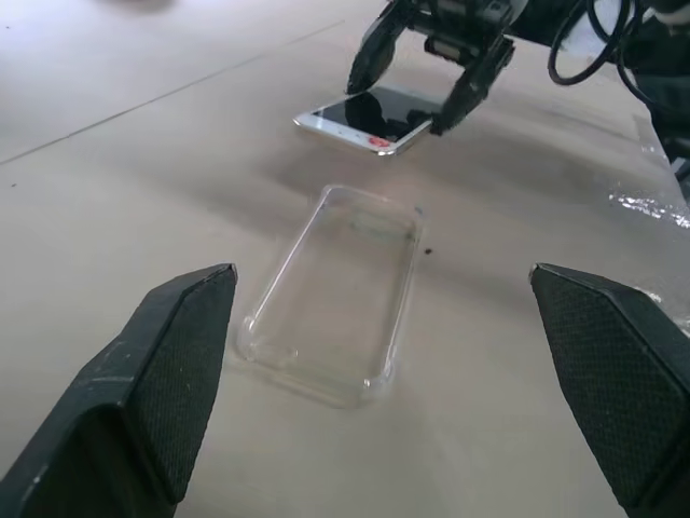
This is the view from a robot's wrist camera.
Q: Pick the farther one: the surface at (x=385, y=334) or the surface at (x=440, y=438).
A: the surface at (x=385, y=334)
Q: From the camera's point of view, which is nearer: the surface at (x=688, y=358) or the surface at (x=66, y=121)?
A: the surface at (x=688, y=358)
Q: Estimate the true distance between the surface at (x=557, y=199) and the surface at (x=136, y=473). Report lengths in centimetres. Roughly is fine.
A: 29 centimeters
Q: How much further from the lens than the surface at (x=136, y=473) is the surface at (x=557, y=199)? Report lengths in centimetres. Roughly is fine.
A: 22 centimeters
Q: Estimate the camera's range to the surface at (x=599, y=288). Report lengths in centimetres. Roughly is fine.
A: 8 centimeters
